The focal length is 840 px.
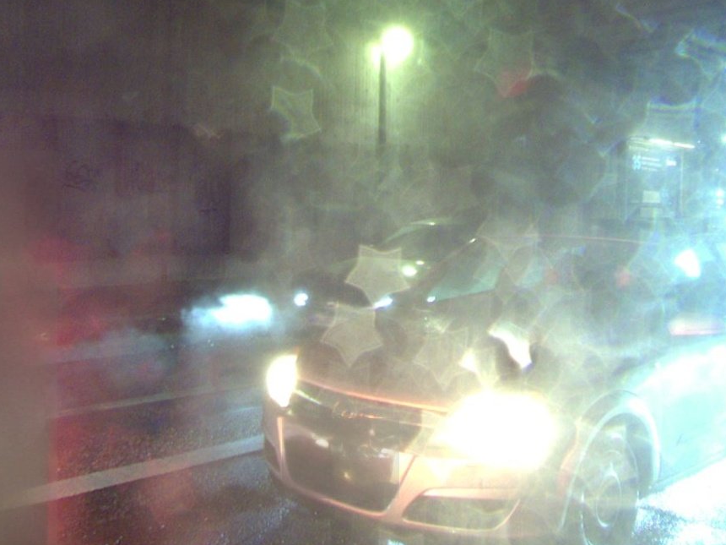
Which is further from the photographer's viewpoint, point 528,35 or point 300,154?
point 528,35

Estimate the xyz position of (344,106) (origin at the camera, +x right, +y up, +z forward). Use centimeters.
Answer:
(-37, 303, 1577)

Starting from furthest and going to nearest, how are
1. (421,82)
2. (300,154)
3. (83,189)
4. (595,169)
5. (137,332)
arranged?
(595,169) → (421,82) → (300,154) → (83,189) → (137,332)

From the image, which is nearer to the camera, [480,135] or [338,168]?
[338,168]

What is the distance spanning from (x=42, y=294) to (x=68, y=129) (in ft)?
7.64

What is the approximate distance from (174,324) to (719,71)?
20.8 metres

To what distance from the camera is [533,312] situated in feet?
18.2

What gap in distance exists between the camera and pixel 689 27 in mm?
19061

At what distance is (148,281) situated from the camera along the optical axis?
42.0 feet

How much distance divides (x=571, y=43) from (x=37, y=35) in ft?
43.8

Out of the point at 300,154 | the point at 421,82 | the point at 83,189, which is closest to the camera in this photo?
the point at 83,189

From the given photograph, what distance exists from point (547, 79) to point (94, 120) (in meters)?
12.8

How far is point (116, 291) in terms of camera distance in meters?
11.8

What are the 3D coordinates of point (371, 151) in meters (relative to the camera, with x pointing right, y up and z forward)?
(0.17, 2.29, 16.43)

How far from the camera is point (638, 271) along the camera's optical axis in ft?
15.5

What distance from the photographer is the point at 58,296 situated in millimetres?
11111

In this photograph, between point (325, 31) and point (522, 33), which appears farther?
point (522, 33)

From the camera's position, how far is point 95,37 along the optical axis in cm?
1183

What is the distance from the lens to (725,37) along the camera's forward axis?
19.5m

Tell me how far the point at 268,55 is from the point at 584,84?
11.1m

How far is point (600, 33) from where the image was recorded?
19.6m

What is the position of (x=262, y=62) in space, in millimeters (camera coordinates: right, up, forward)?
(-1734, 3495, 14233)

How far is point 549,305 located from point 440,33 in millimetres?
14500
